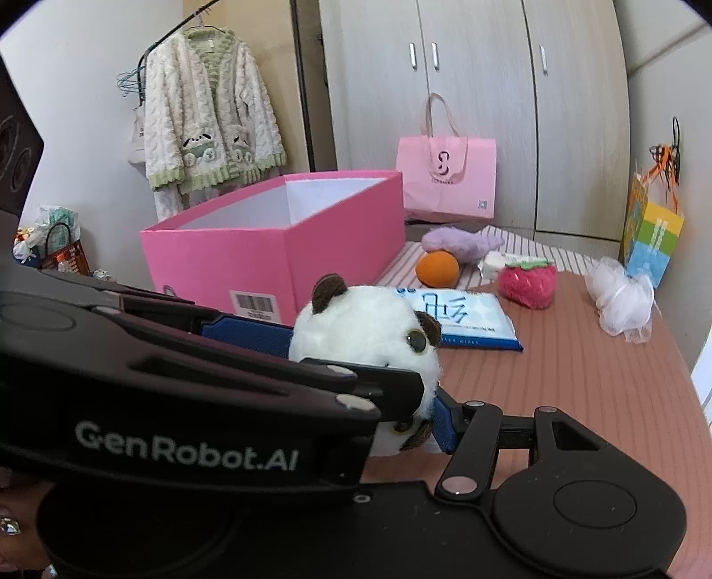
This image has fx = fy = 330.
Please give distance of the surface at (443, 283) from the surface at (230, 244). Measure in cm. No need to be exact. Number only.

22

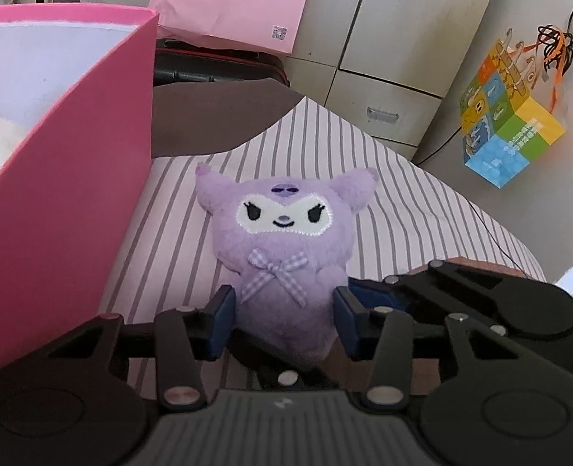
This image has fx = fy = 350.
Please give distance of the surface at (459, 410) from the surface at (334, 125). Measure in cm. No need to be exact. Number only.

32

